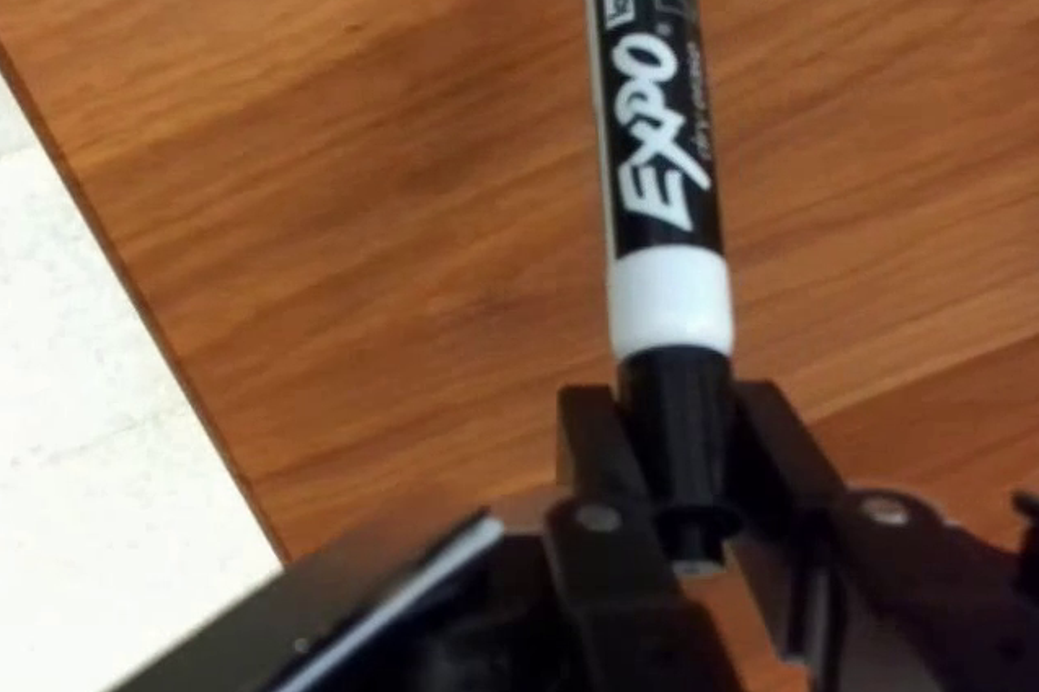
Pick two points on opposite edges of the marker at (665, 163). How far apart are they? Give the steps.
Actual size ≈ 1.6 cm
Endpoints: (601, 168), (713, 160)
Size in pixels = √((713 − 601)² + (168 − 160)²) = 112 px
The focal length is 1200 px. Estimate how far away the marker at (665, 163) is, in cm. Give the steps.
Distance = focal length × actual size ÷ size in pixels = 1200 × 1.6 ÷ 112 = 17.1 cm
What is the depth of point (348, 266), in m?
0.279
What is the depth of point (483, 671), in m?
0.119
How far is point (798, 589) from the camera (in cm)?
13.7
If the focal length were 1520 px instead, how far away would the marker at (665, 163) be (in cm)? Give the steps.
Distance = focal length × actual size ÷ size in pixels = 1520 × 1.6 ÷ 112 = 21.7 cm
